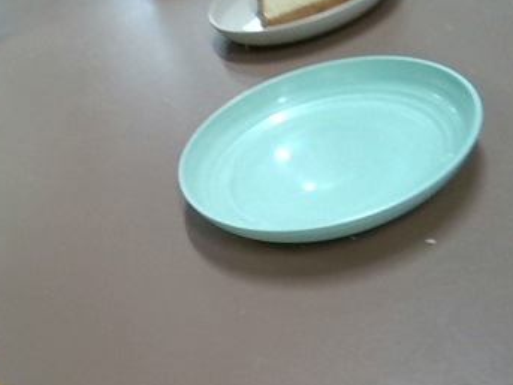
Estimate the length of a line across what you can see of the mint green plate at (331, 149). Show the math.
Real size ~ 19.1 cm
Opposite edges: (183, 190), (480, 109)
Size in the image = sqrt((480 - 183)**2 + (190 - 109)**2) = 308 px
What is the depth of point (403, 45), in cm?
48.8
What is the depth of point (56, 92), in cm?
69.0
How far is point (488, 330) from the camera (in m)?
0.272
